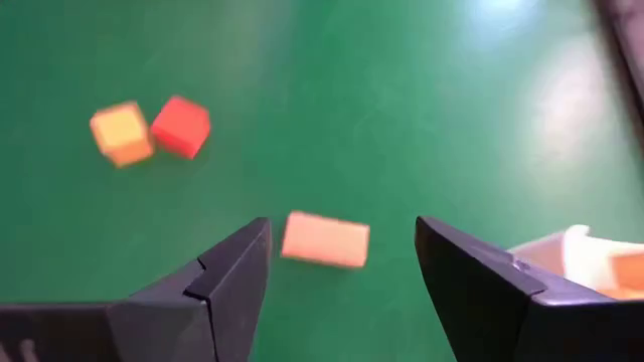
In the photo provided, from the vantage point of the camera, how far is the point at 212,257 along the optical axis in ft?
0.247

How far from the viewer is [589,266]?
0.956 feet

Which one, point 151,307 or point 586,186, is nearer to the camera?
point 151,307

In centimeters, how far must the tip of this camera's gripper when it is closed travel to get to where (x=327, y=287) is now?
16.1

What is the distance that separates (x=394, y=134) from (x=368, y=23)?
13.5 cm

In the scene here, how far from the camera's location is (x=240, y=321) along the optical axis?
74 millimetres

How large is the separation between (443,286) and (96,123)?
25.0cm

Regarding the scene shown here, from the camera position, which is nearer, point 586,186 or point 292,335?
point 292,335

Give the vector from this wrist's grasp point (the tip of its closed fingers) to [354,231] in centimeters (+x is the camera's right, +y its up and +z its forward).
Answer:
(1.5, -2.0, 13.4)

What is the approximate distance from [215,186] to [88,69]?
0.152 m

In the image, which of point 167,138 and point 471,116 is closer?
point 167,138

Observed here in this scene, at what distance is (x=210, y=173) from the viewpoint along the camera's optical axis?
0.877ft

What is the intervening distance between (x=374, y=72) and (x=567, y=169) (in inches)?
8.95

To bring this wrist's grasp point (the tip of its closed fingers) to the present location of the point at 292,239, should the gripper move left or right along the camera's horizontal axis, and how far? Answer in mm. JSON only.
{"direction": "left", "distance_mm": 31}

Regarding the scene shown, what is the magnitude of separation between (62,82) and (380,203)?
28.6 centimetres

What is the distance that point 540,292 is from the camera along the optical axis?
0.061 m

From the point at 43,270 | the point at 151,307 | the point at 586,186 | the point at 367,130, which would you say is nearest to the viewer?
the point at 151,307

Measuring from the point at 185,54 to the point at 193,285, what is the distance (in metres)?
0.290

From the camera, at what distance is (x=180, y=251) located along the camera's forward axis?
0.244 meters

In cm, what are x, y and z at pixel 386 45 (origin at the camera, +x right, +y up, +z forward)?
(7.1, 14.4, 35.0)

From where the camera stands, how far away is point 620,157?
36.3 cm

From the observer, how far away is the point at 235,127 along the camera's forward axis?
0.285 m

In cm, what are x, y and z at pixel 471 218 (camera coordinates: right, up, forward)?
(13.9, -3.6, 30.0)

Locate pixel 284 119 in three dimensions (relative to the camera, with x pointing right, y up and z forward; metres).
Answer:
(-0.033, 0.055, 0.296)

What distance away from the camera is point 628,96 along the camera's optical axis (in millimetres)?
399

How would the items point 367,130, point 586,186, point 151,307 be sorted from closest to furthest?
point 151,307, point 367,130, point 586,186

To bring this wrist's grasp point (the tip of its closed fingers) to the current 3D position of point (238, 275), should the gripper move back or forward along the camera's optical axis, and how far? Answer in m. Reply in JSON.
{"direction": "back", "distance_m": 0.038}
